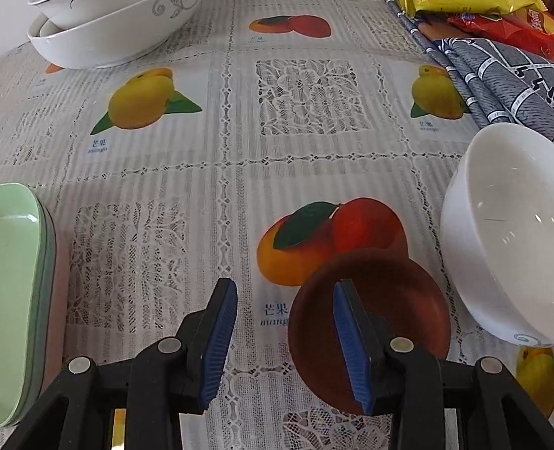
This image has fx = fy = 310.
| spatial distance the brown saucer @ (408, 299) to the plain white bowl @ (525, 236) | 0.118 metres |
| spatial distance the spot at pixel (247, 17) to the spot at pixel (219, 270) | 0.276 metres |
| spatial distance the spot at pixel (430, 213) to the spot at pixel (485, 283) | 0.082 metres |
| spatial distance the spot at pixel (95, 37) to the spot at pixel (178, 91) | 0.092 metres |
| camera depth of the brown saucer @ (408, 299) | 0.128 metres |
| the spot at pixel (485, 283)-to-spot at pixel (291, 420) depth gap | 0.027 metres |
